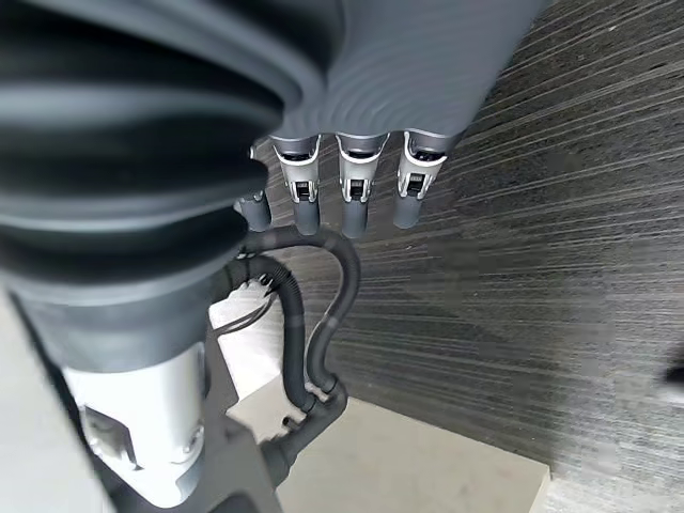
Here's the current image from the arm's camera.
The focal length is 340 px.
What is the distance between the camera and pixel <625, 450>? [cm]
Answer: 59.5
Taking depth into account, what's the distance between pixel <425, 129> and pixel <454, 313>? [cm]
Answer: 70.9
Give the depth of pixel <376, 239> relative to the camera. [cm]
Answer: 83.9
In the actual world, pixel <625, 450> is how far from pixel <172, 286>? [cm]
Answer: 83.9
